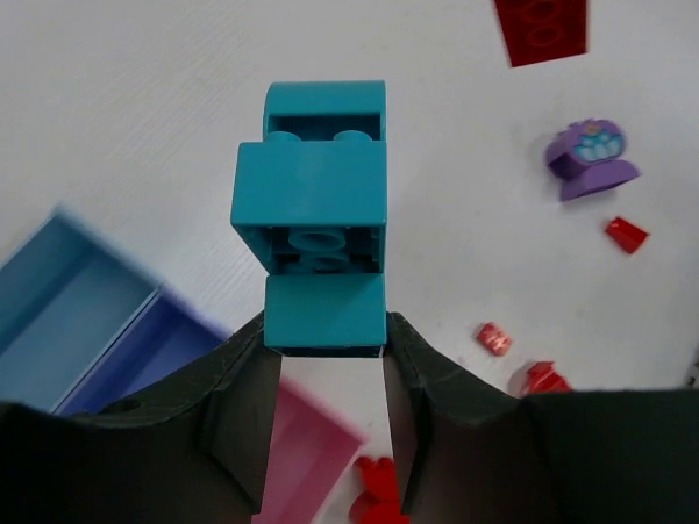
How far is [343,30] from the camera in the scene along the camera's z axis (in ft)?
1.316

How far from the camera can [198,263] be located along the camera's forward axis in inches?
13.12

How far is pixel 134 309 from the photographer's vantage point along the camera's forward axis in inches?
12.37

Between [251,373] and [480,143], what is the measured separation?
1.175 feet

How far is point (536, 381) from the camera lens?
35.5cm

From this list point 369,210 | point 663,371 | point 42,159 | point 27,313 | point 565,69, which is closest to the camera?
point 369,210

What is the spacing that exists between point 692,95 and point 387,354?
21.03 inches

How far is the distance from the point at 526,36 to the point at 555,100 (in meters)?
0.317

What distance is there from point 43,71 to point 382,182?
0.361m

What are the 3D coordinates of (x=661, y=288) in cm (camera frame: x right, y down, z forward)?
(28.8, 2.5, 41.8)

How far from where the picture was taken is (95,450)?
1.78 inches

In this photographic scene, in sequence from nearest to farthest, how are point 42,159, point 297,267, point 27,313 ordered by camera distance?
1. point 297,267
2. point 27,313
3. point 42,159

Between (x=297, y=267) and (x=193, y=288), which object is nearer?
(x=297, y=267)

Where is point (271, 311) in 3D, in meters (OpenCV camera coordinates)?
(-0.020, 0.013, 0.117)

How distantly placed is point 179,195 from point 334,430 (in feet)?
0.678

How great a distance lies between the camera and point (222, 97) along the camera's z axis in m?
0.364

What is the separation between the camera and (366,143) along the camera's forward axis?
3.83 inches

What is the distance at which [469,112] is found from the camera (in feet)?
1.352

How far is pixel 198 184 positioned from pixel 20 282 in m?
0.134

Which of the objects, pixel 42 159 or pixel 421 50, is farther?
pixel 421 50

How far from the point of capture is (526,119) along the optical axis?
424 mm

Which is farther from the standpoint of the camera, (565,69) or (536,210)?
(565,69)

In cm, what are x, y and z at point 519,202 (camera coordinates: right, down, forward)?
(15.0, -5.2, 40.3)
